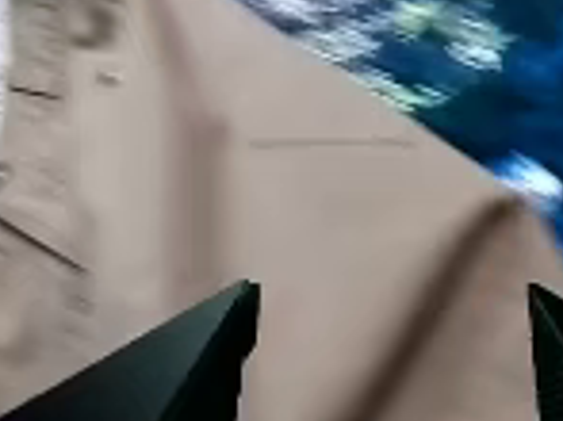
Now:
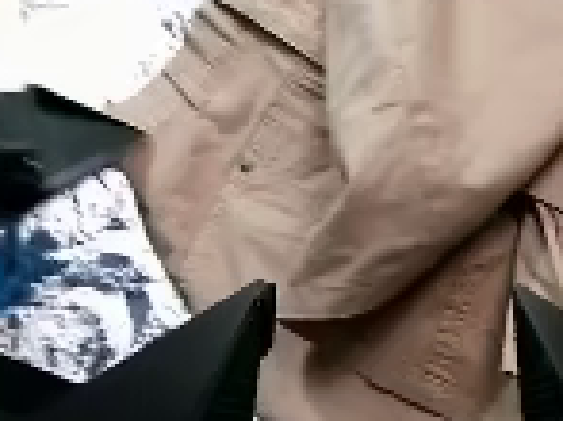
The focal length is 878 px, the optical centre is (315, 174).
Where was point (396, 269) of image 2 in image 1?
out of view
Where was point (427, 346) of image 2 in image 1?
out of view
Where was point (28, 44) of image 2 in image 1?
out of view
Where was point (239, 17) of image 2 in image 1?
out of view
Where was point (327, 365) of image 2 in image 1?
out of view
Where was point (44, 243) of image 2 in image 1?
out of view
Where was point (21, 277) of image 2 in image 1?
out of view
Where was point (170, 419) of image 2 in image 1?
on the gripper
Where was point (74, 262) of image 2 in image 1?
out of view
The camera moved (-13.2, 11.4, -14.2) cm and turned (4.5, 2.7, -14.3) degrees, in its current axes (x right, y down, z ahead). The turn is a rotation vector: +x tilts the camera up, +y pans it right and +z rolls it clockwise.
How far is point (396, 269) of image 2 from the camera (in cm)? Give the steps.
Same point in image 1: out of view, so can't triangulate
Depth by eye ≈ 44.8 cm
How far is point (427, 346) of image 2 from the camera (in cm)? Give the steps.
Same point in image 1: out of view, so can't triangulate
Depth by eye ≈ 47.8 cm
